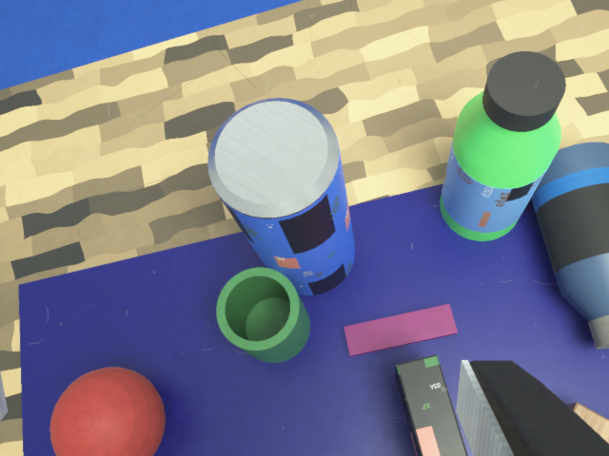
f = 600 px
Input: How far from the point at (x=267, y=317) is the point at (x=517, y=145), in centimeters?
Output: about 16.8 centimetres
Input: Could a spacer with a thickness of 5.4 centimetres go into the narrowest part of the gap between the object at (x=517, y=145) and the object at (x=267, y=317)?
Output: yes
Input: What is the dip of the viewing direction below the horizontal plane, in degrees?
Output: about 69 deg
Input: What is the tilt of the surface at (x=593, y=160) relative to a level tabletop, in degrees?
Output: about 8 deg
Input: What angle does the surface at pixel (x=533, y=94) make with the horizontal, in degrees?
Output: about 0 deg
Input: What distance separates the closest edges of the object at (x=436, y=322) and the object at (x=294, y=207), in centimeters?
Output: about 2.2 centimetres
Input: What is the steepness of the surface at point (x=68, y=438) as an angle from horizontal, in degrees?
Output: about 24 deg
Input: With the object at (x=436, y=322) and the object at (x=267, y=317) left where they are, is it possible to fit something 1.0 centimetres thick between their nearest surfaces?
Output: yes
